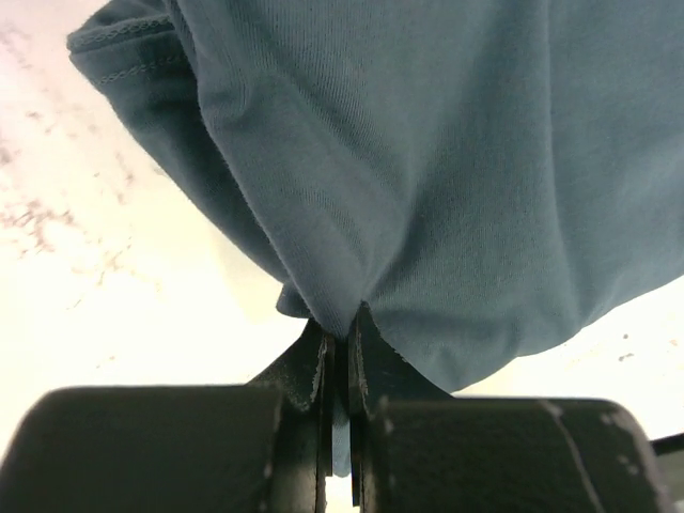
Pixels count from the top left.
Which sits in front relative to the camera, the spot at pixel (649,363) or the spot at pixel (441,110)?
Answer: The spot at pixel (441,110) is closer.
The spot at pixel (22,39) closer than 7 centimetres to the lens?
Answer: nope
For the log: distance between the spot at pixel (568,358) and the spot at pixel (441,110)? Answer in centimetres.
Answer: Around 22.8 centimetres.
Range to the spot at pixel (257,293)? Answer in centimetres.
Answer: Estimated at 21.3 centimetres.
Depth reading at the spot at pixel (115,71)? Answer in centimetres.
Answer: 11.4 centimetres.
